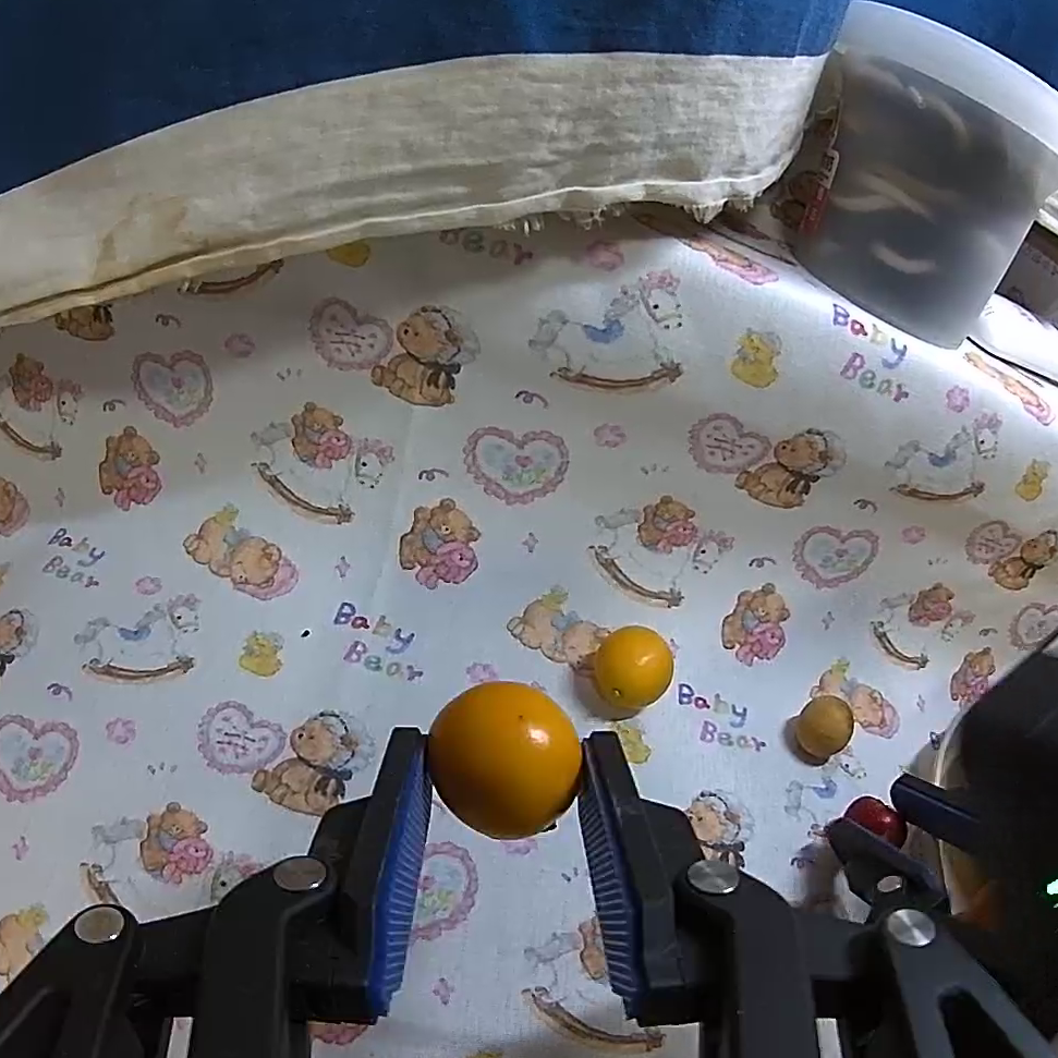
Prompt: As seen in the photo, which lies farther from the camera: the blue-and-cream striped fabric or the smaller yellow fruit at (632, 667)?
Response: The smaller yellow fruit, it's more distant.

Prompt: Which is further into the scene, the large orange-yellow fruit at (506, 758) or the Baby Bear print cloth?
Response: The Baby Bear print cloth.

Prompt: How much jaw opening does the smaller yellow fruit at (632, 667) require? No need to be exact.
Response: Around 3 cm, I'd say.

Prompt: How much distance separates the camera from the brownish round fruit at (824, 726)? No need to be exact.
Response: I'd say 23 cm.

